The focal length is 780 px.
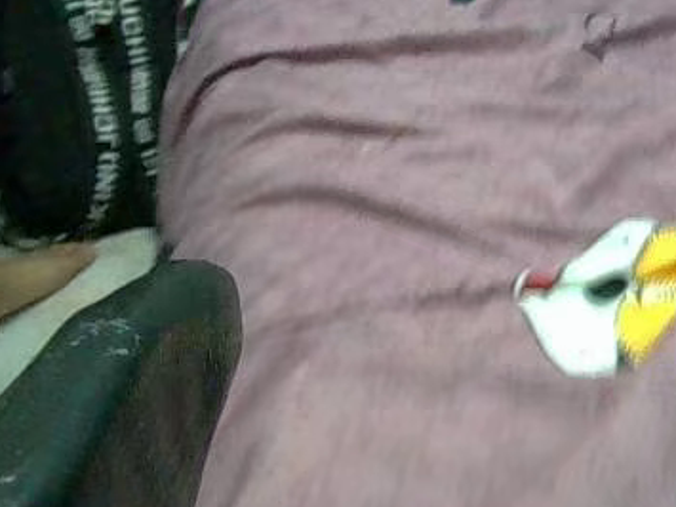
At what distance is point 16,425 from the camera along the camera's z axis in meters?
0.064

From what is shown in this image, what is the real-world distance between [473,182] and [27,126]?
2.550ft

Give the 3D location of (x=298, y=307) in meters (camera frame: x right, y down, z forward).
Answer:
(-0.017, 0.023, 0.341)

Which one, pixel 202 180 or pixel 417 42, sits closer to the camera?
pixel 202 180

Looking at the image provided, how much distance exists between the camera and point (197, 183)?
47.5cm

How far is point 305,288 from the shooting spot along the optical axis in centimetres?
35.2

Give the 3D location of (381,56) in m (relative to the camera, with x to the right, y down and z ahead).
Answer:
(0.031, -0.136, 0.536)

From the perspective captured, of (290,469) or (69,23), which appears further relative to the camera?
(69,23)

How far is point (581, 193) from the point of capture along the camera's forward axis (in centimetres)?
38.6

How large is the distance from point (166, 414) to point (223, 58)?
51.4 centimetres

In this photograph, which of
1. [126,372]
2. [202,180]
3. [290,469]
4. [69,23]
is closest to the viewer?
[126,372]

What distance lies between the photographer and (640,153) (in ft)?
1.379

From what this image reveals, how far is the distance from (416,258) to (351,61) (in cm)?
22.3

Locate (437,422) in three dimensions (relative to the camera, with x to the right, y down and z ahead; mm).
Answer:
(35, 59, 269)

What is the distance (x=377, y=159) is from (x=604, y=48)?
0.214 meters

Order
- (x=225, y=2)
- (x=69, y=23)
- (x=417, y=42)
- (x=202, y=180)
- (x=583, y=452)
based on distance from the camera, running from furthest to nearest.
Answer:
(x=69, y=23)
(x=225, y=2)
(x=417, y=42)
(x=202, y=180)
(x=583, y=452)

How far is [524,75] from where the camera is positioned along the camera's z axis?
0.501 meters

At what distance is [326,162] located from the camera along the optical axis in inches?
16.77

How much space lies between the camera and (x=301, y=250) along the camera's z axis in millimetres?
377

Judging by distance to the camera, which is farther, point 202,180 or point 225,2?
point 225,2

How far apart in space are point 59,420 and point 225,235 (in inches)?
13.73

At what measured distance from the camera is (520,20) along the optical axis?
58.9 centimetres

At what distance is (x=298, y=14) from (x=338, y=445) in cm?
42.0
